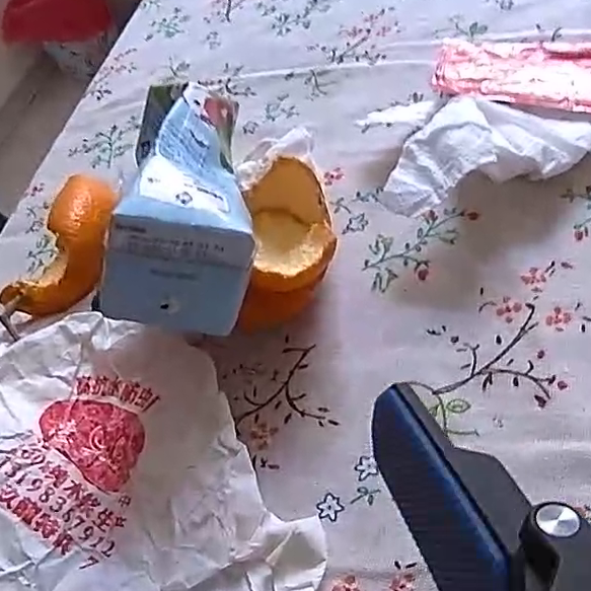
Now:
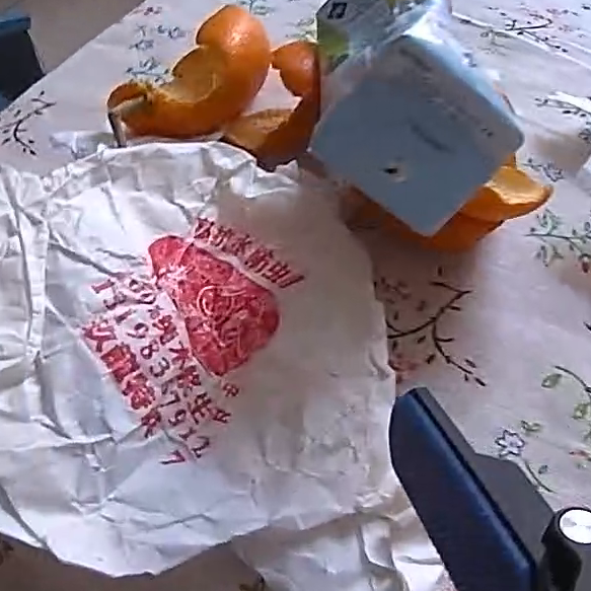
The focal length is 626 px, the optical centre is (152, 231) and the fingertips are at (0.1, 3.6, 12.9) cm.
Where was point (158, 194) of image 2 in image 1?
[38, 374]
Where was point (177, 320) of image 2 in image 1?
[67, 466]
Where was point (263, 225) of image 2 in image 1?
[125, 365]
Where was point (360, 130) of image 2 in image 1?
[127, 288]
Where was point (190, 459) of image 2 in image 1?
[101, 560]
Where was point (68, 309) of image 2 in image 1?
out of view
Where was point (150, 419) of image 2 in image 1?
[62, 541]
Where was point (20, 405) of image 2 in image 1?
out of view
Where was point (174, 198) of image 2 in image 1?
[51, 372]
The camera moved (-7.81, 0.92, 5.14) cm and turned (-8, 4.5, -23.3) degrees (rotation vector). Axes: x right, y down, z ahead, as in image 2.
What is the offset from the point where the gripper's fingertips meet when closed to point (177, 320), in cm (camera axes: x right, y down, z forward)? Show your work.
Same point in image 1: (67, 466)
Lens distortion: large, but it mostly cancels out here
With the camera's turn undone = (67, 466) rotated by (8, -4.5, 23.3) degrees = (-46, 316)
Shift in x = -46 - 177 = -223 px
Pixels from centre = -46 - 152 = -198 px
Depth = (focal length · move right - pixels from centre · move ahead) / shift = (626 · (-7.81) - (-198) · 5.14) / (-223) = (-4889.06 - (-1017.72)) / (-223) = -3871.34 / (-223) = 17.4 cm
Right of the camera = (x - centre x) · depth / focal length = (177 - 152) · 17.4 / 626 = 0.7 cm
Down from the camera = (y - centre y) · depth / focal length = (320 - 231) · 17.4 / 626 = 2.5 cm
From the fingertips = (right, down, depth) - fingertips = (0.7, 2.5, 17.4) - (0.1, 3.6, 12.9) = (0.6, -1.1, 4.5) cm
Between the fingers? no
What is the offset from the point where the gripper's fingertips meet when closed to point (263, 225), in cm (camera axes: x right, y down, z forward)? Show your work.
Same point in image 1: (125, 365)
Lens distortion: small
With the camera's turn undone = (125, 365) rotated by (8, -4.5, 23.3) degrees = (45, 248)
Shift in x = 45 - 263 = -218 px
Pixels from centre = 45 - 152 = -107 px
Depth = (focal length · move right - pixels from centre · move ahead) / shift = (626 · (-7.81) - (-107) · 5.14) / (-218) = (-4889.06 - (-549.98)) / (-218) = -4339.08 / (-218) = 19.9 cm
Right of the camera = (x - centre x) · depth / focal length = (263 - 152) · 19.9 / 626 = 3.5 cm
Down from the camera = (y - centre y) · depth / focal length = (225 - 231) · 19.9 / 626 = -0.2 cm
From the fingertips = (right, down, depth) - fingertips = (3.5, -0.2, 19.9) - (0.1, 3.6, 12.9) = (3.4, -3.8, 7.0) cm
Between the fingers? no
